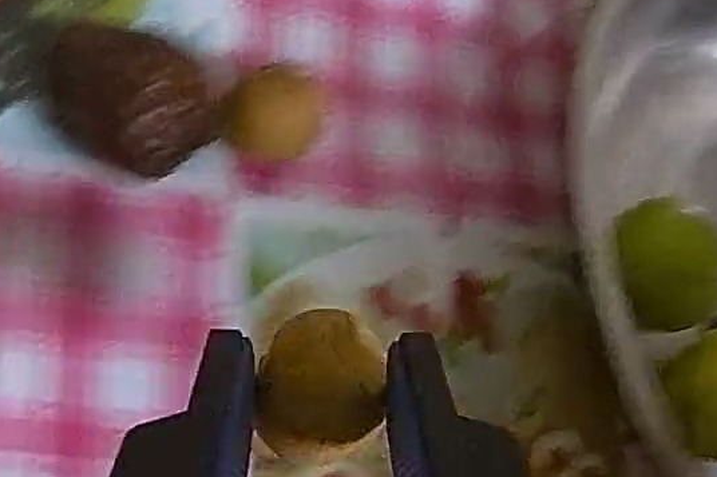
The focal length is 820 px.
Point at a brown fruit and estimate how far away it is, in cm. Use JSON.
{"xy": [129, 92], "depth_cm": 17.7}
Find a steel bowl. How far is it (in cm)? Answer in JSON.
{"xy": [714, 92], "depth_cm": 29.2}
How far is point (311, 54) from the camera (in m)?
0.231
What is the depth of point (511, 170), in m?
0.242
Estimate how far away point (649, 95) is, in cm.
27.3
